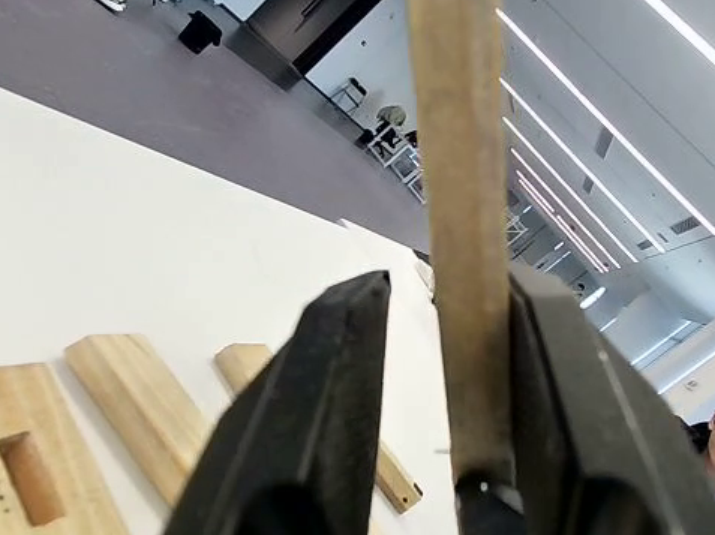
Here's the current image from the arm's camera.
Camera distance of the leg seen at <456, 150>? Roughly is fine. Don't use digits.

seven centimetres

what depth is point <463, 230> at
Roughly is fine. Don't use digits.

seven centimetres

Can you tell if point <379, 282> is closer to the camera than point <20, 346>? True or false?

true

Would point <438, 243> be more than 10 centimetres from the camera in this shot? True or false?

false

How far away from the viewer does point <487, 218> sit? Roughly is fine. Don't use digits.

seven centimetres

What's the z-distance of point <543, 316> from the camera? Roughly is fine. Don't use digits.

seven centimetres

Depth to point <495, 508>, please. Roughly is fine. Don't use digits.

nine centimetres

